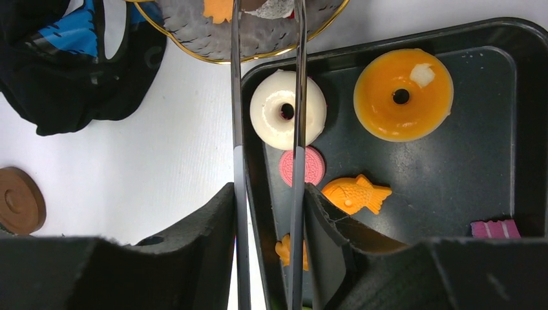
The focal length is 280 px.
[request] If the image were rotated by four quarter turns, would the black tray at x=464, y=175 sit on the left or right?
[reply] Right
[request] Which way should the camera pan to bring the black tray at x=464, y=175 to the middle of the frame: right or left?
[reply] Right
